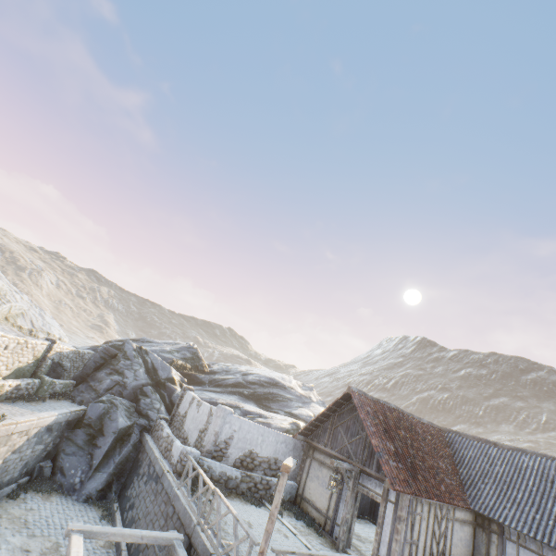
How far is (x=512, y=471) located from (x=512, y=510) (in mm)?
1878

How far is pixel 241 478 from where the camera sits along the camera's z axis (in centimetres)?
1364

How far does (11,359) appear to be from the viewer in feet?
50.8

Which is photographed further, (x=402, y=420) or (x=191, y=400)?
(x=191, y=400)

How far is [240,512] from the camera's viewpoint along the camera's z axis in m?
11.6

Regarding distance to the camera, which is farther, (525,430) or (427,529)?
(525,430)

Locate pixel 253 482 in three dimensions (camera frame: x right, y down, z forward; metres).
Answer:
(-1.17, 9.67, 13.79)

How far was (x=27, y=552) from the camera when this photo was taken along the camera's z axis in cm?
1053

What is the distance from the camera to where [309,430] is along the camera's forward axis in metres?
15.0

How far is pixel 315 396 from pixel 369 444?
2049 cm

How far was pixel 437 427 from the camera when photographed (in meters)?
16.7

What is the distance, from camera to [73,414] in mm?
16845

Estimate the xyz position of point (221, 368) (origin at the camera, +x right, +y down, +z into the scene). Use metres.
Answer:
(-6.29, 10.26, 33.00)

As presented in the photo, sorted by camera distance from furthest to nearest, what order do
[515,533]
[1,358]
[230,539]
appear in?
[1,358]
[515,533]
[230,539]

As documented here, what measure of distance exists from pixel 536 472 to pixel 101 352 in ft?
86.4

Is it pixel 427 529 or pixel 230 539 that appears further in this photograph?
pixel 427 529

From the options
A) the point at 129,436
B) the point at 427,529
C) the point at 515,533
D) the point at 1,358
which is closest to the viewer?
the point at 427,529

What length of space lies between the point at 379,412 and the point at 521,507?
6.13 m

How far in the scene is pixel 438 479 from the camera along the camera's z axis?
1244cm

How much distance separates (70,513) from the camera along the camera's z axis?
1358 centimetres

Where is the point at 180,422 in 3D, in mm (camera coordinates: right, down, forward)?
(-5773, 8657, 17549)

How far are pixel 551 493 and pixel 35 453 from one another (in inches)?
913

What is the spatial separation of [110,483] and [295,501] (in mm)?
10092
